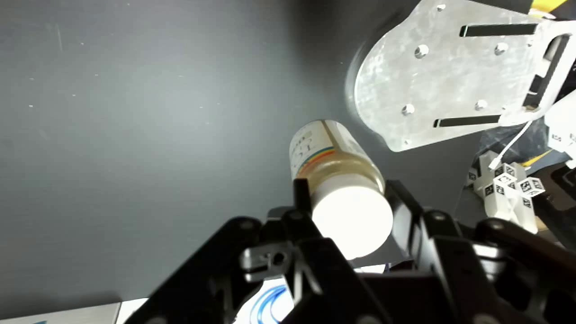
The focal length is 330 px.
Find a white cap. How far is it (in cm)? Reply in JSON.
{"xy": [351, 206], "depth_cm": 15.6}
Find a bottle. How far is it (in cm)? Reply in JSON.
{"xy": [330, 161], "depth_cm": 17.7}
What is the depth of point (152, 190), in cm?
43.1
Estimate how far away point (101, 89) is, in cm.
35.3
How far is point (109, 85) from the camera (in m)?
0.353
